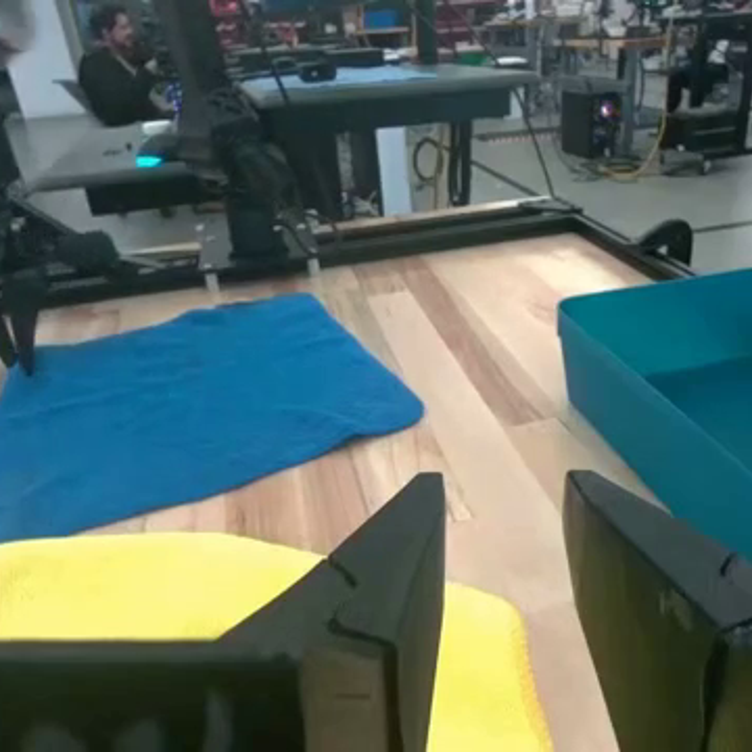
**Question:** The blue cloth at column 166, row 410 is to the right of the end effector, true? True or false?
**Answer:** False

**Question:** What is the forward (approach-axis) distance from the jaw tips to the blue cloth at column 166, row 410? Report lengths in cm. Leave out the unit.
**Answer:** 35.3

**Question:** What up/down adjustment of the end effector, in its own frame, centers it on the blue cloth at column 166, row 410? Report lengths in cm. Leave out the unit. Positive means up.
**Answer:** -13.7

